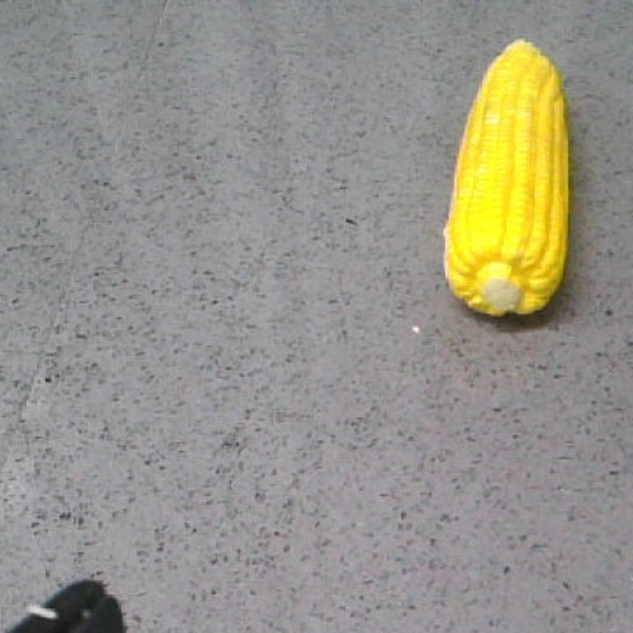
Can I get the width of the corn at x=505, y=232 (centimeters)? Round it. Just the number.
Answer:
5
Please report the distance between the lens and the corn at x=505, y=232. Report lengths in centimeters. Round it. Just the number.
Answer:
34
